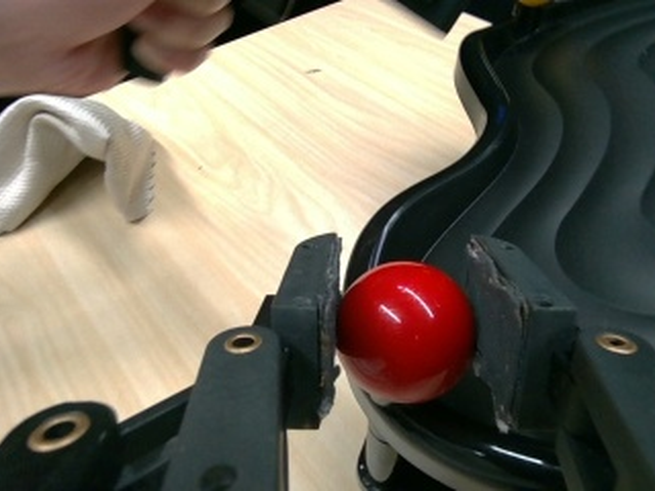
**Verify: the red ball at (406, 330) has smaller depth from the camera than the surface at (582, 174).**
Yes.

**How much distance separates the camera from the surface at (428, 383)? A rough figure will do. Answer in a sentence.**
The distance from the camera to the surface at (428, 383) is 9 centimeters.

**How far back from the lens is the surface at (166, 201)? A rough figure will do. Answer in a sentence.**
In camera coordinates, the surface at (166, 201) has a depth of 33 centimeters.

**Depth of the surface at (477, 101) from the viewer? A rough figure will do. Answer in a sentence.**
Seen from the camera, the surface at (477, 101) lies at a depth of 20 centimeters.

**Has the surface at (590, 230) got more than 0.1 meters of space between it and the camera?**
Yes.

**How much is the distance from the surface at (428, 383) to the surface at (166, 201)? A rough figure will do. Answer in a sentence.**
The 3D distance between the surface at (428, 383) and the surface at (166, 201) comes to 29 centimeters.

